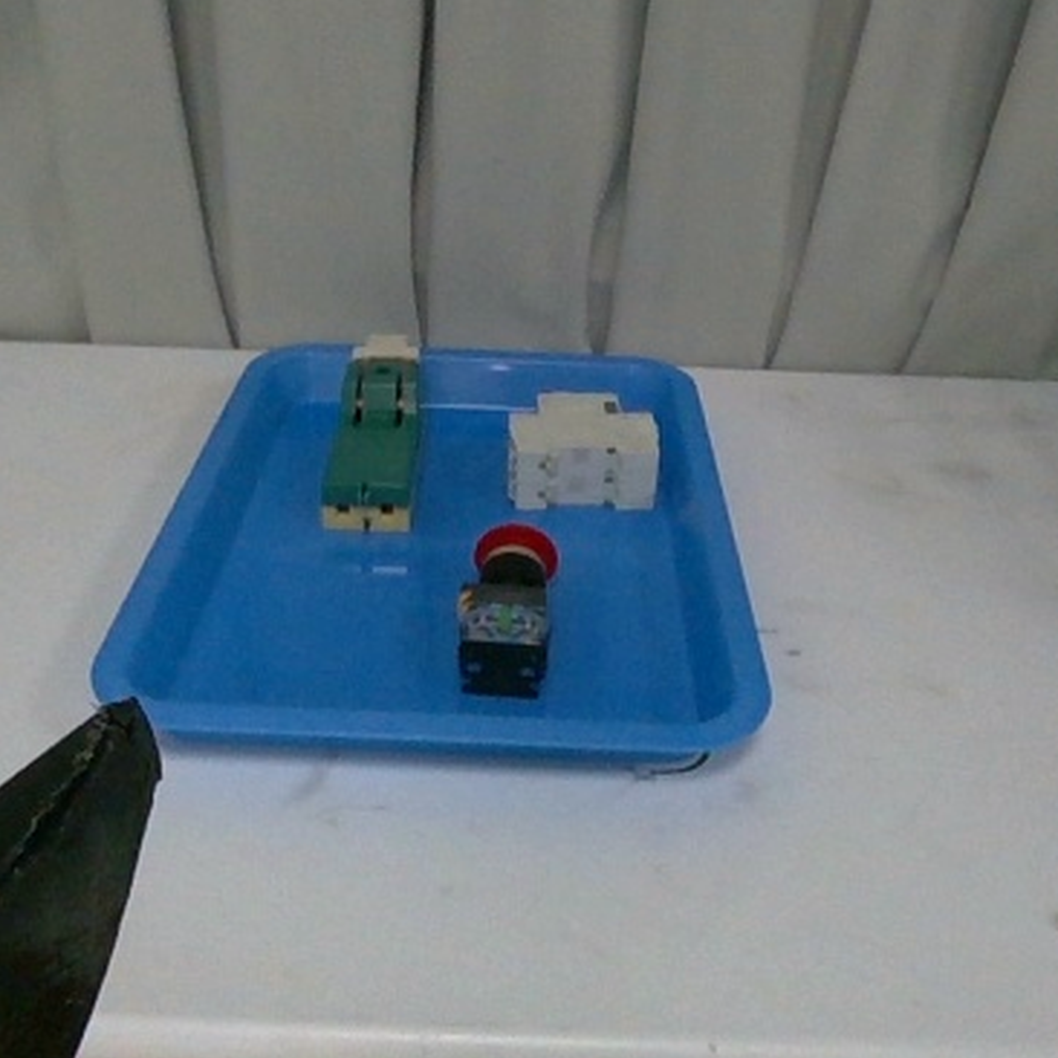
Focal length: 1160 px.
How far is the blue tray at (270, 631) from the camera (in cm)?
52.3
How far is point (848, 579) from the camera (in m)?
0.564
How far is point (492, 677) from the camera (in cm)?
47.4
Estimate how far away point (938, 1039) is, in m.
0.361
